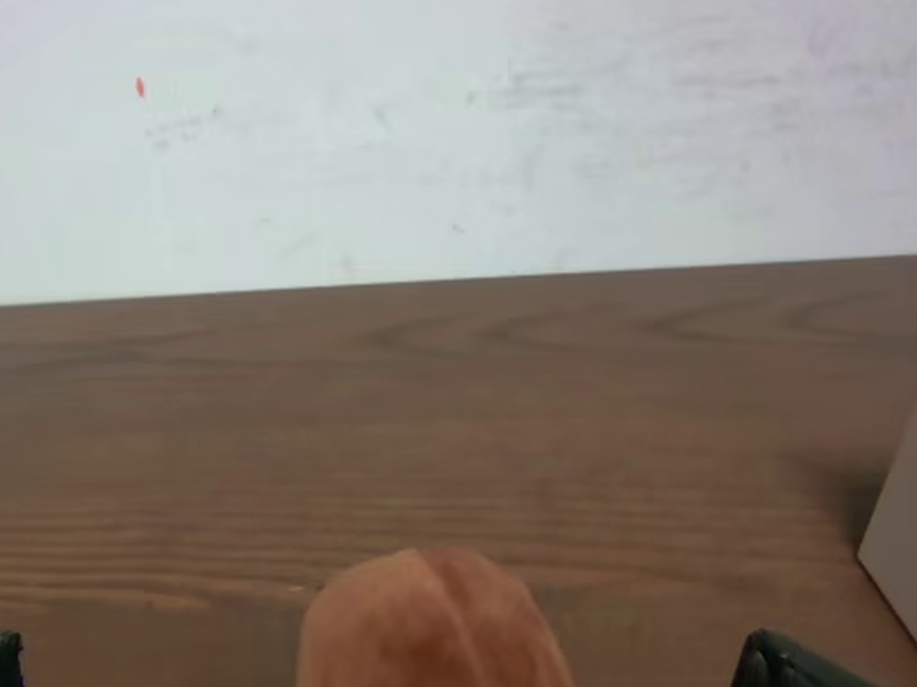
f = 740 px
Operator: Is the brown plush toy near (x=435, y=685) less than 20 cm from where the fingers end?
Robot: yes
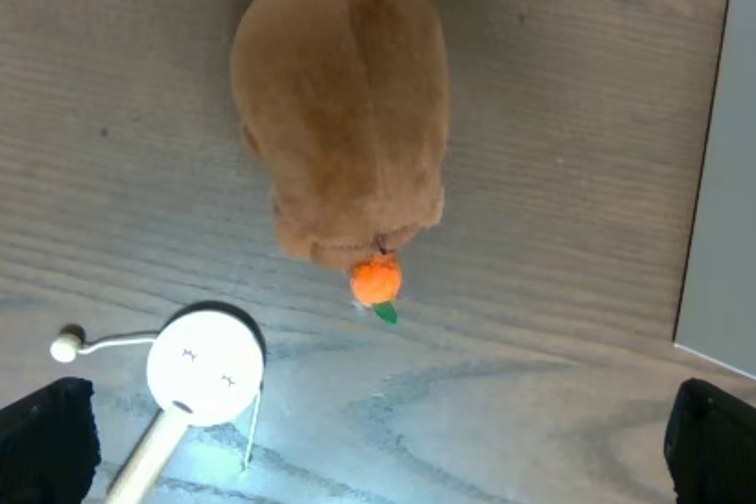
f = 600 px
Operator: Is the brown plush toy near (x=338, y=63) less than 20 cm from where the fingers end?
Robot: yes
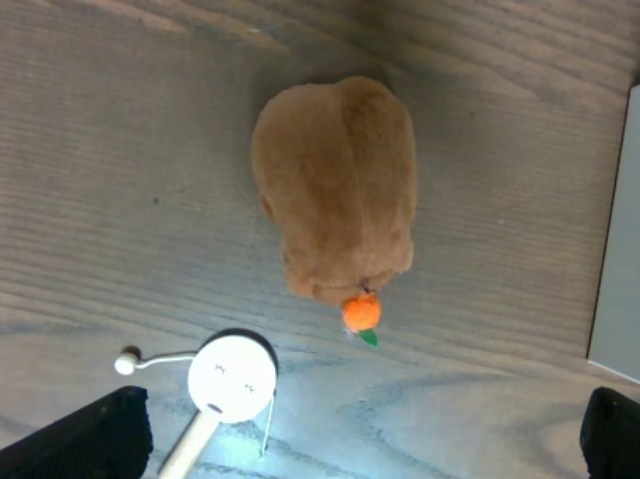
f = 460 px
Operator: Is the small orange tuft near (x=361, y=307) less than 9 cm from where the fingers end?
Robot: no
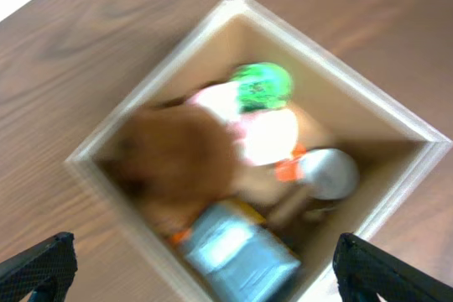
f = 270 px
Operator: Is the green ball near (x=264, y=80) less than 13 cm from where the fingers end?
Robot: no
